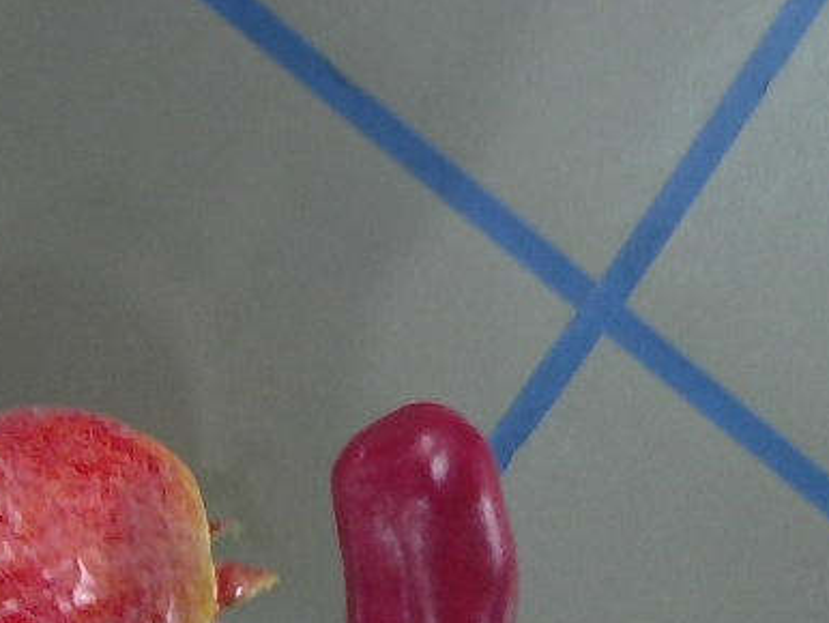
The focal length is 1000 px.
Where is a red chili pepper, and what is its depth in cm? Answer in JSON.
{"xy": [424, 609], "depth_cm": 14.4}
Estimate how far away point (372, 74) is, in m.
0.27
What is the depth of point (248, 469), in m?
0.26
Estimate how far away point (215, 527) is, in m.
0.25
